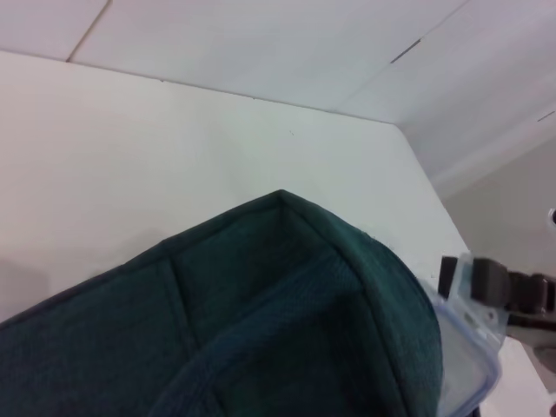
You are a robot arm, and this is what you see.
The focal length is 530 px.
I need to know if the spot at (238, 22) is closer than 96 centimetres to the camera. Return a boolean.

True

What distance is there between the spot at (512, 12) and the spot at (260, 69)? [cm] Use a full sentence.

The distance from the spot at (512, 12) to the spot at (260, 69) is 35.2 centimetres.

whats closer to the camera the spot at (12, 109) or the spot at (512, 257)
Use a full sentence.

Out of the spot at (12, 109) and the spot at (512, 257), closest to the camera is the spot at (12, 109).

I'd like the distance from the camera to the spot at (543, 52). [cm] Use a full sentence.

In this image, the depth of the spot at (543, 52) is roughly 84.8 centimetres.

